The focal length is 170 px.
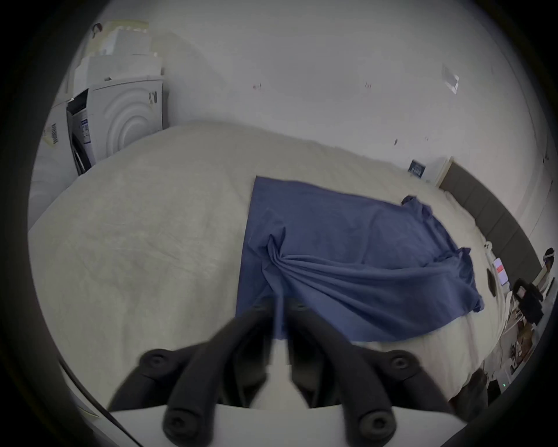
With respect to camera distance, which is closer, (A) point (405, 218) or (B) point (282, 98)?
(A) point (405, 218)

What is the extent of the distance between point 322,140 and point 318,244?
3.029ft

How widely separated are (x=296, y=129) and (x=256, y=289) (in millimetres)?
992

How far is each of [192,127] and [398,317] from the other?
1.010 metres

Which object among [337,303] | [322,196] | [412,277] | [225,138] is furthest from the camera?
[225,138]

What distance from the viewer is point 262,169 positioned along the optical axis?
1.345 feet

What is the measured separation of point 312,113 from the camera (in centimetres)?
83.4

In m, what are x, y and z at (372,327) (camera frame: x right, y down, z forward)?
(0.113, 0.125, 0.154)

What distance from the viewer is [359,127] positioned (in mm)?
854

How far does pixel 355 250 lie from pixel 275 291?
5.87 inches

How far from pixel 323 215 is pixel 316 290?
5.94 inches

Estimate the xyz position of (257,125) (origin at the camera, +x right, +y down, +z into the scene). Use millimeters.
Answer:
(-135, -608, 902)

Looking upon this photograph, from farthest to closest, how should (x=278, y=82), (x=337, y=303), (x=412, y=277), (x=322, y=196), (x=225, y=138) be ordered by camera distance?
(x=278, y=82) → (x=225, y=138) → (x=322, y=196) → (x=412, y=277) → (x=337, y=303)

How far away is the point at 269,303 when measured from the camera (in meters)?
0.095

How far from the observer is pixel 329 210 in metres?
0.310

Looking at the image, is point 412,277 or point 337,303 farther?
point 412,277

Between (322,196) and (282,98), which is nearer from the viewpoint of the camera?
(322,196)

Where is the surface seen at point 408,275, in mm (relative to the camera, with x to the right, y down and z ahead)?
(200, 79, 197)

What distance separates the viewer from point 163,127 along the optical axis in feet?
2.857

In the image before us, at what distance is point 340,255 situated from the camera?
0.231m

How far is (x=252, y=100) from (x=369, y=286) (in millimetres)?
1056

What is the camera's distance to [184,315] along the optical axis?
141mm

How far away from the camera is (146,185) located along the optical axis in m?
0.277
